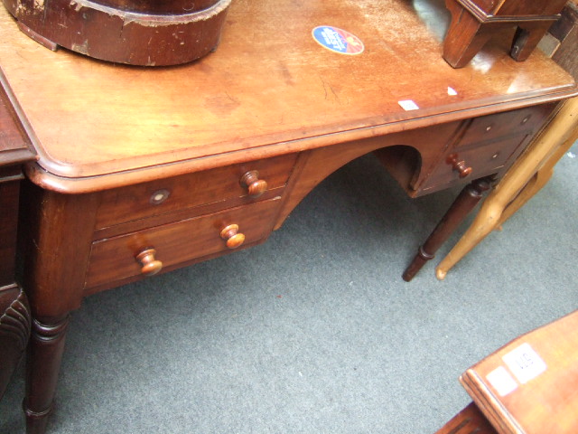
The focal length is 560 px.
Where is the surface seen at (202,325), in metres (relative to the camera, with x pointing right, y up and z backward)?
(-0.23, -0.28, -1.47)

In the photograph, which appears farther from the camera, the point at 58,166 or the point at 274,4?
the point at 274,4

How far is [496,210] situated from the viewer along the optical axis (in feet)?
5.41

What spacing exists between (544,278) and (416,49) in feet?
3.84

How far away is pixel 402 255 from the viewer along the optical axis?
6.12ft

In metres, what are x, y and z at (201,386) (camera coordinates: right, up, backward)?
(-0.21, -0.41, -1.36)

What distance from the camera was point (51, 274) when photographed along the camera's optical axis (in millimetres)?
799

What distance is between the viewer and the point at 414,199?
2115mm

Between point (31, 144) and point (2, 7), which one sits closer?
point (31, 144)

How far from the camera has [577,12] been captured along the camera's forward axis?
142 centimetres

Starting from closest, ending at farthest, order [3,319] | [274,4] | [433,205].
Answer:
[3,319] < [274,4] < [433,205]

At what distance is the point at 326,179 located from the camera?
204cm

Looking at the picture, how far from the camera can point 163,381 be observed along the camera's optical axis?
52.6 inches

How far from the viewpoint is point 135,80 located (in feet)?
2.73

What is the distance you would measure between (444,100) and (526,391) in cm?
58

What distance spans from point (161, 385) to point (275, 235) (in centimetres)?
61

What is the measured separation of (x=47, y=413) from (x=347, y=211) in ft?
3.79

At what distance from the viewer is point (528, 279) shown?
1.97 metres

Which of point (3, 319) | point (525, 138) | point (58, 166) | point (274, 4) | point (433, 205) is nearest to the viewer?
point (58, 166)

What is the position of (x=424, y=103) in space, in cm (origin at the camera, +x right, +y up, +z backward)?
(25, 21, -105)

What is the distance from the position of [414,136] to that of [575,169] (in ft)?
5.75

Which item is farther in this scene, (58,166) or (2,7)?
(2,7)

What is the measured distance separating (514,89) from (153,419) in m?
1.07
